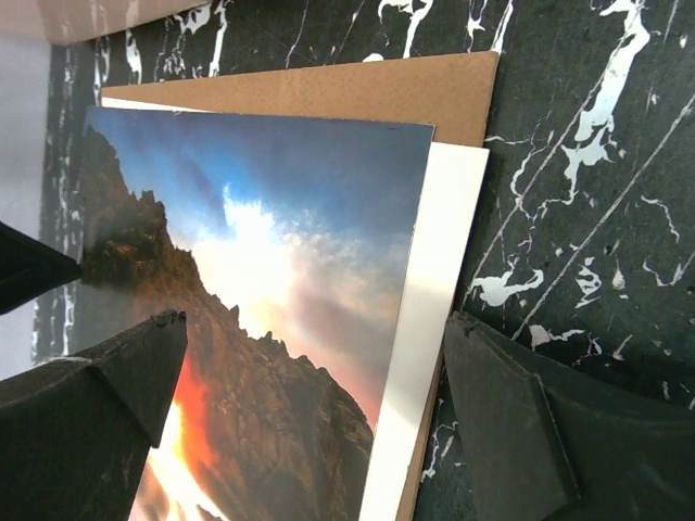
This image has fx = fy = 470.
**Question:** Straight-line distance, the surface at (127, 418) to the surface at (522, 141), in mm? Reply in plain English.
**Answer:** Roughly 128 millimeters.

**Question:** Please tell me whether the surface at (127, 418) or the surface at (283, 40) is farther from the camera. Reply in plain English.
**Answer:** The surface at (283, 40).

**Question:** How far from the surface at (134, 458) is the surface at (283, 40), in mm? Reply in plain English.
**Answer:** Around 176 millimeters, point to point.

**Question:** Depth to the surface at (134, 458), please. Report lengths in mm. Reply in plain English.
**Answer:** The camera is 109 millimeters from the surface at (134, 458).

**Question:** When you look at this picture and think about how far things are from the camera, which would you say is nearer, the surface at (266, 147) or the surface at (522, 141)? Reply in plain English.
**Answer:** Going with the surface at (522, 141).

**Question:** Which is at less depth: the surface at (610, 21) or the surface at (547, 399)? Reply in plain English.
**Answer:** The surface at (547, 399), by the look of it.

**Question:** How far from the surface at (610, 21) is the surface at (547, 399), in mm? Reply in plain English.
**Answer:** Straight line: 102 millimeters.

